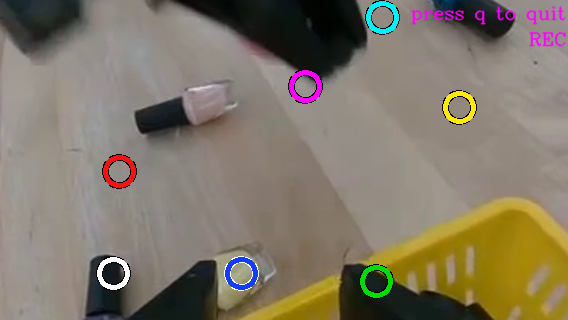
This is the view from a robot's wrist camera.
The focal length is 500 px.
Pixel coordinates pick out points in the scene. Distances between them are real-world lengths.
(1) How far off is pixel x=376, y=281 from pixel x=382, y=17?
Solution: Estimated: 0.27 meters.
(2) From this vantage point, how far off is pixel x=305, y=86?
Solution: The camera is 0.30 meters from pixel x=305, y=86.
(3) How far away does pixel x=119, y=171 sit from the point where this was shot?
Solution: Approximately 0.29 meters.
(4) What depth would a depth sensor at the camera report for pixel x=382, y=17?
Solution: 0.33 meters from the camera.
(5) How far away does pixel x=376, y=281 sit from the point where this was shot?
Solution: The depth is 0.09 meters.
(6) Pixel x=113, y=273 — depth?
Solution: Roughly 0.22 meters.
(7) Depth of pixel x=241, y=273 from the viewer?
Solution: Estimated at 0.21 meters.
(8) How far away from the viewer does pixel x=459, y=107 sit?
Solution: I'd estimate 0.27 meters.
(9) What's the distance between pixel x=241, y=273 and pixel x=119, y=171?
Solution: Straight line: 0.12 meters.
